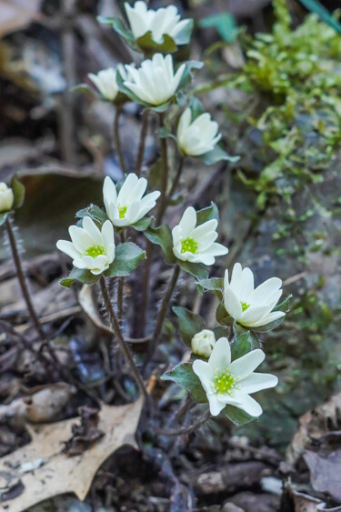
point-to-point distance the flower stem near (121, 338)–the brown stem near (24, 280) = 43 mm.
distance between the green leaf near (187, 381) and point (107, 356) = 61 mm.
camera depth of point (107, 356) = 222 mm.
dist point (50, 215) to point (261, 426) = 94 mm.
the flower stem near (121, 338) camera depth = 179 mm.
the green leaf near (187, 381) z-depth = 164 mm.
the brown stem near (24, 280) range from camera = 210 mm.
